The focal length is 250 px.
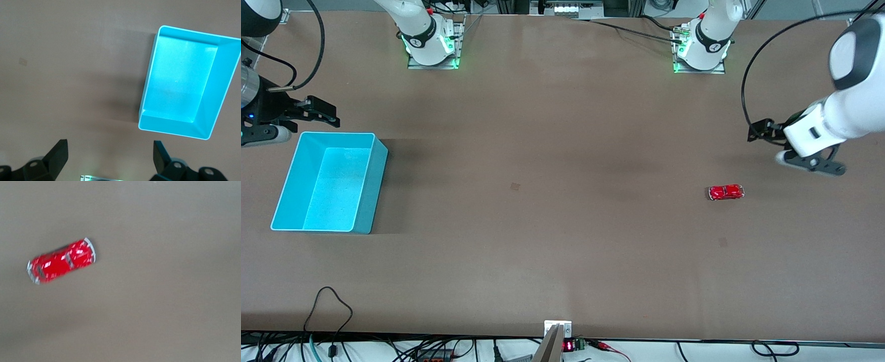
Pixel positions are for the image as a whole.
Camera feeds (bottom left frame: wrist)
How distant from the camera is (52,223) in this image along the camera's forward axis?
1.377 feet

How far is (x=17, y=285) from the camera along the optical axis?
43.7cm

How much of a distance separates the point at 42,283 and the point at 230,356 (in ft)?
1.380

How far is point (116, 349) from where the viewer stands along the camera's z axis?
49.3cm

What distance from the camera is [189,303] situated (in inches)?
19.24

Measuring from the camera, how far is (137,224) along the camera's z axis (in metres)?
0.439

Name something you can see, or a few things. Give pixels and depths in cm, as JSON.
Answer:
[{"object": "red beetle toy", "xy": [62, 260], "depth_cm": 41.4}]

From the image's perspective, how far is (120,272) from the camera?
455 mm

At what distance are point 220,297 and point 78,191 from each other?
334mm

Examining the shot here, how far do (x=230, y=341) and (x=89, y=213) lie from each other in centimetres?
38.8

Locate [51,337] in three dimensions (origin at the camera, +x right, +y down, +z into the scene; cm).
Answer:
(-13.4, 12.7, 46.9)

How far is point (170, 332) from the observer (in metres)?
0.499

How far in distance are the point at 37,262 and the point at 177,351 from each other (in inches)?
13.09

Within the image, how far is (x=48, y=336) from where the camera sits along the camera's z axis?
0.467 metres

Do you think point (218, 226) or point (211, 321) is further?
point (211, 321)

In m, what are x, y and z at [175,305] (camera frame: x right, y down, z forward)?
(0.107, 0.067, 0.486)

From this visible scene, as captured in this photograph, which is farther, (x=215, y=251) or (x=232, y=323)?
(x=232, y=323)

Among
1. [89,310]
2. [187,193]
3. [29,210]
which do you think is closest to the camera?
[29,210]
